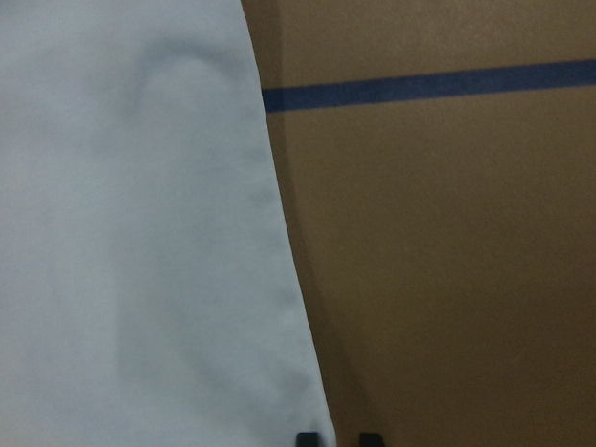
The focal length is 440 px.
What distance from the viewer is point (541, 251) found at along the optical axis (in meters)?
0.16

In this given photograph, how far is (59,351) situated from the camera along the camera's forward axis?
178mm

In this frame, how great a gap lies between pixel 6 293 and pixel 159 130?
9.4 centimetres

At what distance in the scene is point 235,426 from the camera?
16.5cm

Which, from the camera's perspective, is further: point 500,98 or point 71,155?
point 71,155

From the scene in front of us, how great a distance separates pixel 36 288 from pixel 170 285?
0.06 m

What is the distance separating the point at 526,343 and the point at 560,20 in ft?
0.40

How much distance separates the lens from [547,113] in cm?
16.2

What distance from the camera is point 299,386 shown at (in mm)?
163

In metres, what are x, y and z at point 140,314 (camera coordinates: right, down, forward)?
(-0.062, 0.036, 0.174)

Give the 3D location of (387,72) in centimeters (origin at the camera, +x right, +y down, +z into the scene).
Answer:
(3.5, -5.9, 17.2)

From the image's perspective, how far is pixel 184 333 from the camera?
6.75 inches

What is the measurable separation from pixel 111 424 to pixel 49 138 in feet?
0.39

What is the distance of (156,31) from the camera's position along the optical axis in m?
0.18

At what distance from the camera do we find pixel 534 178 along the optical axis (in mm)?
160

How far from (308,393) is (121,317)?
3.10 inches

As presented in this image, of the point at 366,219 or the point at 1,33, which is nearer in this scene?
the point at 366,219

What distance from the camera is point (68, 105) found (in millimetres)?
188

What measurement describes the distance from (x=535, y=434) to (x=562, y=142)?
10.3 cm

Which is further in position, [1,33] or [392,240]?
[1,33]

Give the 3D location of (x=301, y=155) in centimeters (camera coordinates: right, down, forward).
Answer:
(0.1, -2.7, 17.4)
